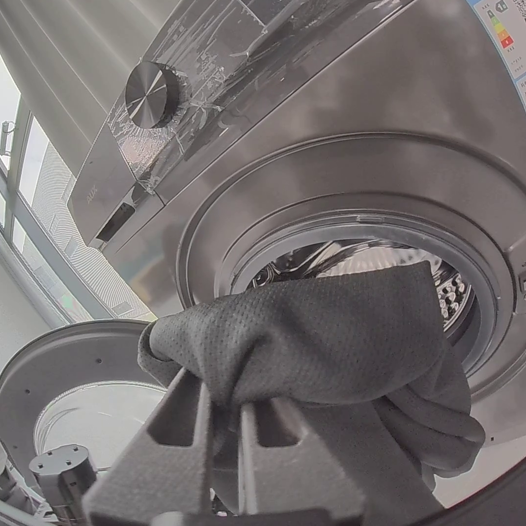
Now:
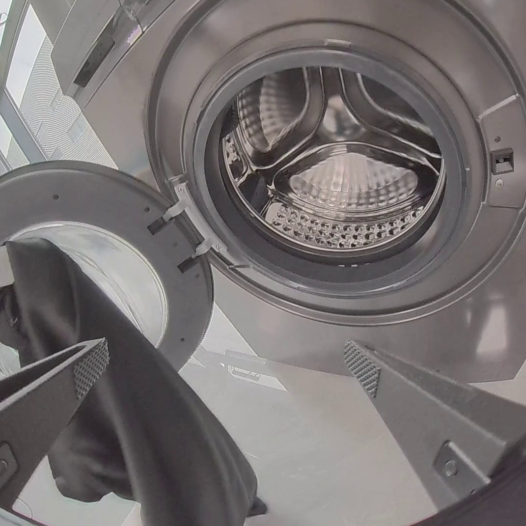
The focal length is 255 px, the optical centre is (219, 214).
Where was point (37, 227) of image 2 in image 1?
[84, 387]
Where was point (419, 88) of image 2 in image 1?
[447, 244]
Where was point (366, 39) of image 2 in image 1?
[394, 208]
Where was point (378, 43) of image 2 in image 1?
[405, 210]
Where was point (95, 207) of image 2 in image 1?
[139, 365]
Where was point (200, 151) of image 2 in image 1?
hidden
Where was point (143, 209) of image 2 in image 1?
hidden
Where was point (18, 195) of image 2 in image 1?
[61, 360]
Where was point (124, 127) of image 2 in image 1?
[154, 280]
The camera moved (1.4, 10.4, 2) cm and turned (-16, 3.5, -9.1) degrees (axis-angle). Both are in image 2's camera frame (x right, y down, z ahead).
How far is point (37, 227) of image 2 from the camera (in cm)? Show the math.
Same point in image 1: (84, 387)
Lens distortion: too large to triangulate
Estimated depth ≈ 30.7 cm
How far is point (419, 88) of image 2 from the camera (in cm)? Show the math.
Same point in image 1: (447, 244)
Lens distortion: too large to triangulate
Estimated depth ≈ 15.6 cm
